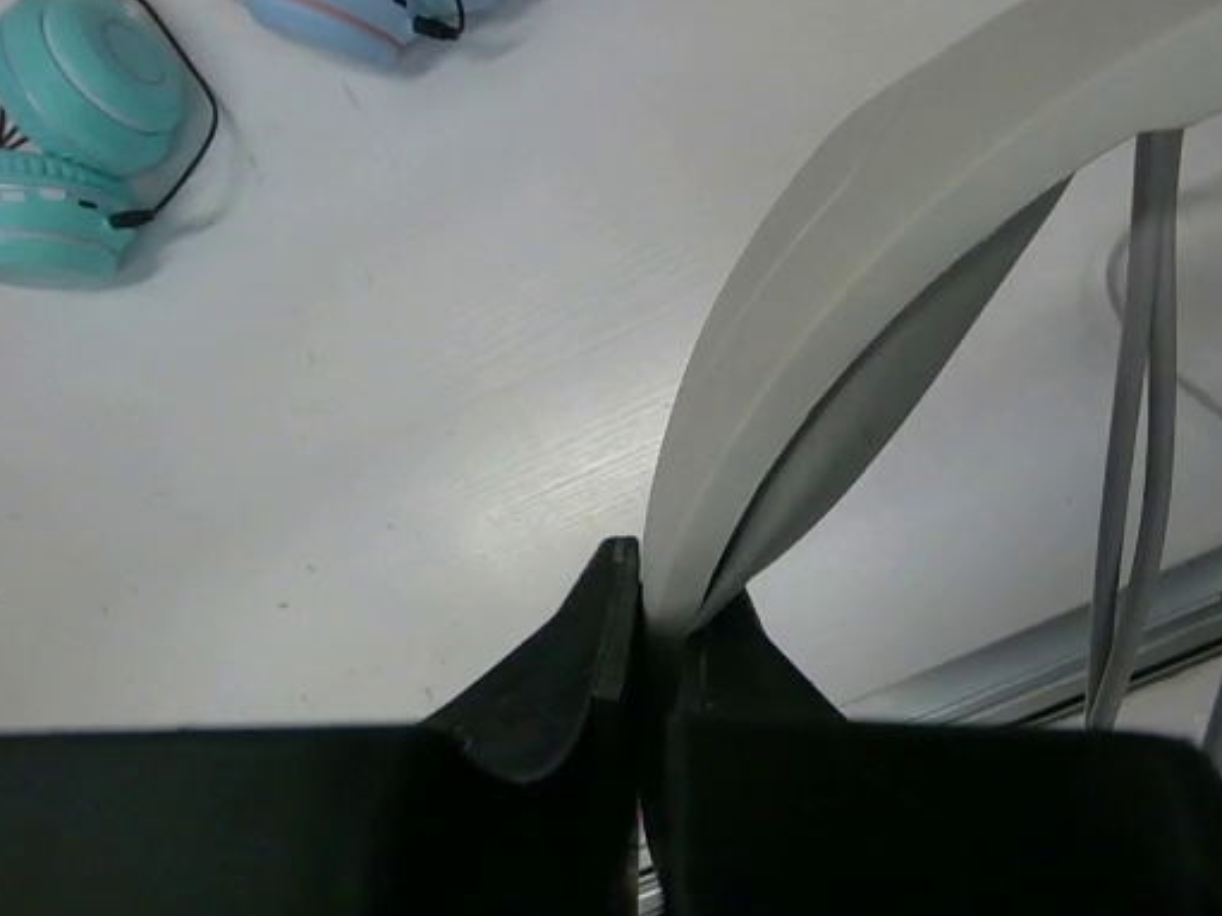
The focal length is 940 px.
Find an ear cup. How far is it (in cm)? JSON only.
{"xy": [94, 89], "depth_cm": 43.2}
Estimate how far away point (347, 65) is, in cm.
47.6
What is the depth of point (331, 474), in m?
0.49
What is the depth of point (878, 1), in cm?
42.9
